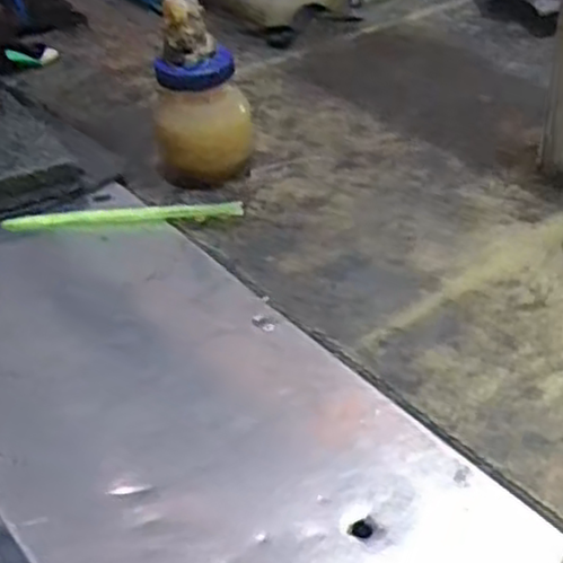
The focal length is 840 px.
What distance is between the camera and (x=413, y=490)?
0.507 metres

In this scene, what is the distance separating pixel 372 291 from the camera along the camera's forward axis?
695 mm

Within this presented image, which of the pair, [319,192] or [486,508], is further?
[319,192]

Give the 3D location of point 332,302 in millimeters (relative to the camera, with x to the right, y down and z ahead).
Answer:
(42, 18, 678)

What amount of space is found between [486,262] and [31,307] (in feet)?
1.244

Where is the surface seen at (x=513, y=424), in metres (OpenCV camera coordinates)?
(0.158, 0.098, 0.553)

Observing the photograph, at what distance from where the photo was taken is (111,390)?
2.028ft

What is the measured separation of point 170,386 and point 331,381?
0.392ft

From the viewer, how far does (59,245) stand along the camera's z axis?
742 mm

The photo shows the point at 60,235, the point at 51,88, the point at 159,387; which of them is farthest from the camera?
the point at 51,88

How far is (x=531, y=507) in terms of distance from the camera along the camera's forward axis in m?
0.488

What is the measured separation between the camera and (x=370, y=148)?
2.951 ft

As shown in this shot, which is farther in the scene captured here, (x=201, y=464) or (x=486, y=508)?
(x=201, y=464)

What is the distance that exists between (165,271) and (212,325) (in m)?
0.077

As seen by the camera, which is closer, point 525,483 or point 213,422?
point 525,483

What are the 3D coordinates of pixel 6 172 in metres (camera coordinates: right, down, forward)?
(-0.232, -0.092, 0.756)

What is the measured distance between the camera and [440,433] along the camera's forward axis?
0.545m

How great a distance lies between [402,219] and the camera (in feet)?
2.554

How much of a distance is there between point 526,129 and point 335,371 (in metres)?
0.488

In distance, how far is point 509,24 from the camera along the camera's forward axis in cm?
115.7

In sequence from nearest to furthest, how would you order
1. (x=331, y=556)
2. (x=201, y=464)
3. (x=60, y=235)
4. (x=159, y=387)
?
1. (x=331, y=556)
2. (x=201, y=464)
3. (x=159, y=387)
4. (x=60, y=235)

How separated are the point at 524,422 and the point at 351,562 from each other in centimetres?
16.2

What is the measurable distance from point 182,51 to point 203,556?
0.454m
